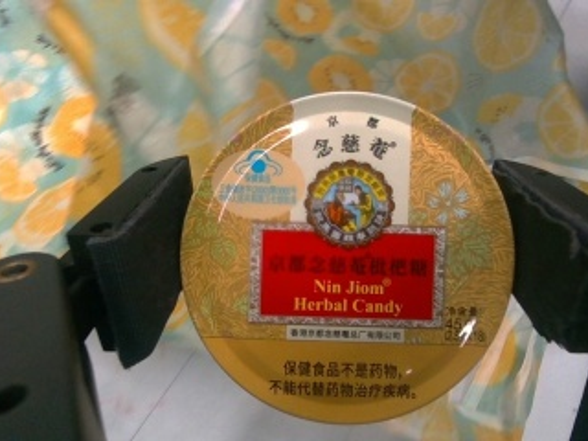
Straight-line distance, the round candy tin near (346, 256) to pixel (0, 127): eleven inches.
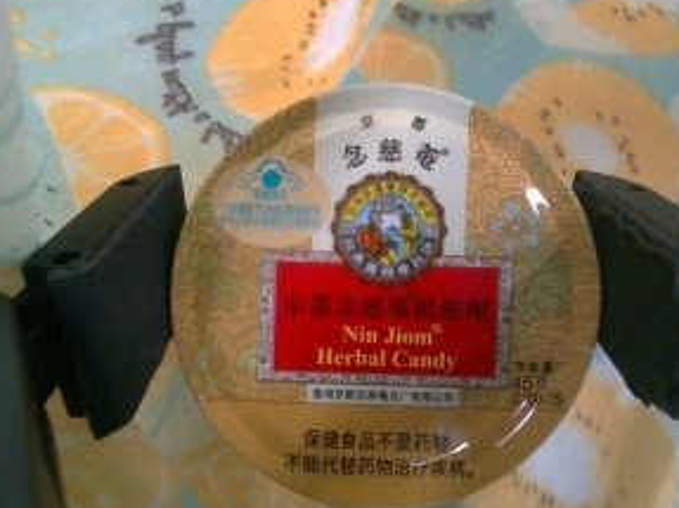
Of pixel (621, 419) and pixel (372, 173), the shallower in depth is pixel (372, 173).
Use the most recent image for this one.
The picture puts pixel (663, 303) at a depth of three inches.
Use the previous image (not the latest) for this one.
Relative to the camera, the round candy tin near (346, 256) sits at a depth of three inches.
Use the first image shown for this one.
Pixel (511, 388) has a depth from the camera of eight inches.
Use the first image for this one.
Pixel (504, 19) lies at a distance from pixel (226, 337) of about eleven inches.
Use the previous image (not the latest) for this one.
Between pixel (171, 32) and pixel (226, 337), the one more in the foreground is pixel (226, 337).
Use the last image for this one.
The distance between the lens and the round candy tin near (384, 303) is three inches.
